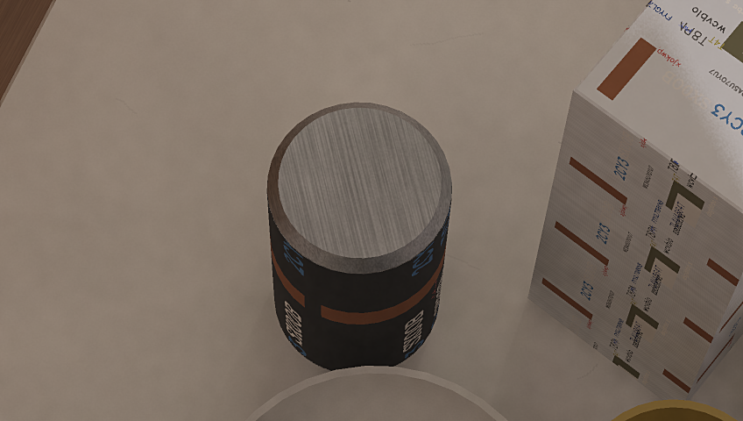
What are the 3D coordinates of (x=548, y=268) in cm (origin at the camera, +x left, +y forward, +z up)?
(-6.8, 91.5, -2.2)

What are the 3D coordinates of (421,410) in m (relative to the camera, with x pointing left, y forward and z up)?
(-0.019, 0.912, -0.077)

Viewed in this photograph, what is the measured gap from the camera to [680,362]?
2.939ft

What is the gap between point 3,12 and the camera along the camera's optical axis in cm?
123.1

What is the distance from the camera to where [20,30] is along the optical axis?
1.268 meters

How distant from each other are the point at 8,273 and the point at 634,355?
0.253m

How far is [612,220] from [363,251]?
8.8 cm

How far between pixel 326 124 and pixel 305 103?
13.8cm

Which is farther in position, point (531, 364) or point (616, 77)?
point (531, 364)

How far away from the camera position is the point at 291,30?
1.000m

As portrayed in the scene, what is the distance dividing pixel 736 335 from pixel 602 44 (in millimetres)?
145

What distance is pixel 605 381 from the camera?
0.944m

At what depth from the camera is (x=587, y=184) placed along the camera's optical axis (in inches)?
32.50

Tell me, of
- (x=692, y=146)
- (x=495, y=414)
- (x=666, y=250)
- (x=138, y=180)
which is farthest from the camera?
(x=138, y=180)

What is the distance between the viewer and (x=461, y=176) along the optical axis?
0.976 metres

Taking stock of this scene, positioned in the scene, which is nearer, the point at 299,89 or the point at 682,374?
the point at 682,374

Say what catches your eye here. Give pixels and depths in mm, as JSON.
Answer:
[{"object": "can", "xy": [357, 234], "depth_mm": 835}]

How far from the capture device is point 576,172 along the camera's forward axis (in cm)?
82.4
